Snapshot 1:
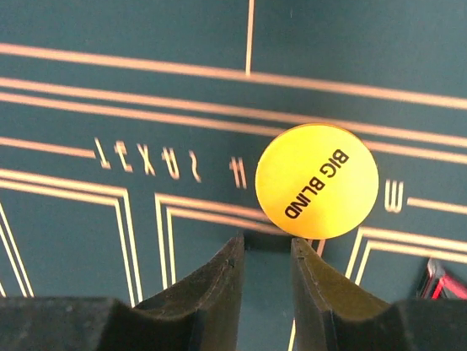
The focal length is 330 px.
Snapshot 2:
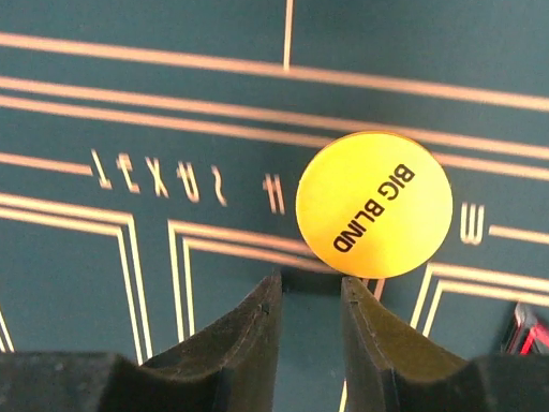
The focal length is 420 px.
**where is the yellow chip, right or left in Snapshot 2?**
right

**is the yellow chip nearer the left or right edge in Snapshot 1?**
right

